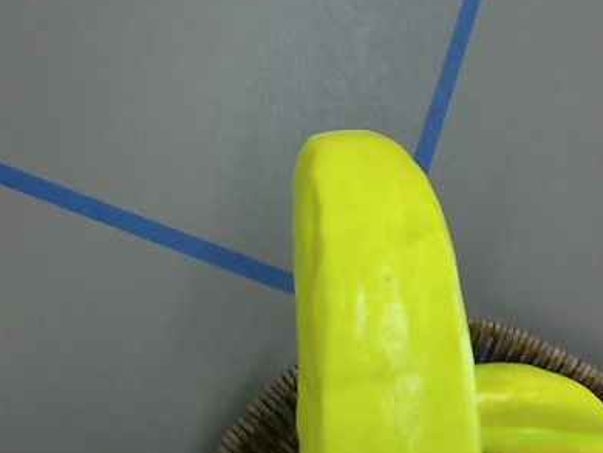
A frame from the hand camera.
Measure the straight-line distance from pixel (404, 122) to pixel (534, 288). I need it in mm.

116

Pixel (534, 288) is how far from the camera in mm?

389

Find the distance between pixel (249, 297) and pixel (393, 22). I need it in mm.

178

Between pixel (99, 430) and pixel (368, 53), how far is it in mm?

244

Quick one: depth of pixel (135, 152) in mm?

376

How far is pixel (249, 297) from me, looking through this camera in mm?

368

